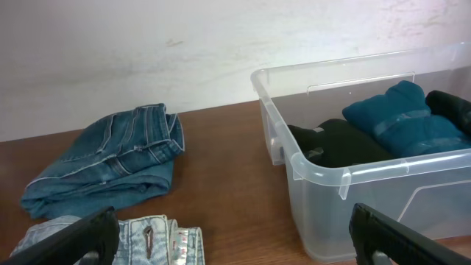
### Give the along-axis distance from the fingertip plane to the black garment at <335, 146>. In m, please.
Close to 0.209m.

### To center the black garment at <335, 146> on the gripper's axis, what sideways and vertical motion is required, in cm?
It's 13.5cm right and 8.5cm down in the gripper's frame.

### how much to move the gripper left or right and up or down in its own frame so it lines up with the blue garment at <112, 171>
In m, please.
Aligning the claw with the blue garment at <112, 171> in the gripper's frame takes 0.181m left and 0.132m down.

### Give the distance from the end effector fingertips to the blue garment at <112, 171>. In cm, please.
Distance is 31.2cm.

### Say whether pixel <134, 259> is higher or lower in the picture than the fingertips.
In the picture, pixel <134, 259> appears lower than the fingertips.

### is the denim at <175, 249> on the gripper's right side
No

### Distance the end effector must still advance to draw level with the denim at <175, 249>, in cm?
The denim at <175, 249>: 10.2cm.

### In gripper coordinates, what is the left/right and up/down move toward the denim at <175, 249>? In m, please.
Aligning the claw with the denim at <175, 249> in gripper coordinates takes 0.064m left and 0.152m down.

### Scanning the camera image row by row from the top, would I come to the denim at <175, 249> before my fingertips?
No.

